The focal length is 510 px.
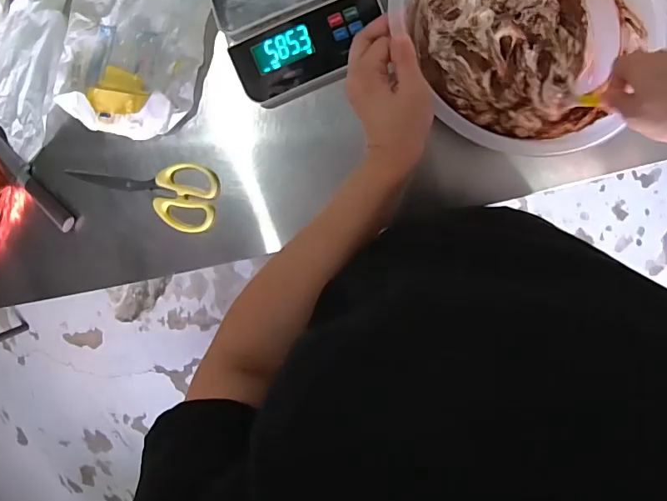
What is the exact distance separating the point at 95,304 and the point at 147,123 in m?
1.28

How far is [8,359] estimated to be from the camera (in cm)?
176.5

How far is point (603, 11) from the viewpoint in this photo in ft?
1.35

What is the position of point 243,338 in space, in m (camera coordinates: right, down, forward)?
(-0.065, 0.062, 0.354)

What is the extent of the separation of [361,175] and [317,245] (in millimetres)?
63

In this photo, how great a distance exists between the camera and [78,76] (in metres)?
0.50

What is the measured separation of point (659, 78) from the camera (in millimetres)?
282

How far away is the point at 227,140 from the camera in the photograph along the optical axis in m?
1.68

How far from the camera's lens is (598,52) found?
432mm

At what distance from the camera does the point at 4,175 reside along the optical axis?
0.57m

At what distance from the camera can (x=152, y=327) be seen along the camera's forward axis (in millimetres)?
1532

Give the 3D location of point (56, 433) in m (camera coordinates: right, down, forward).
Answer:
(-1.163, 0.767, 1.776)

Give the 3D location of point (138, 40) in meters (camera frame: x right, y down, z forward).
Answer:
(-0.233, -0.224, 0.519)

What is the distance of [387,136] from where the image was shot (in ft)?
1.25
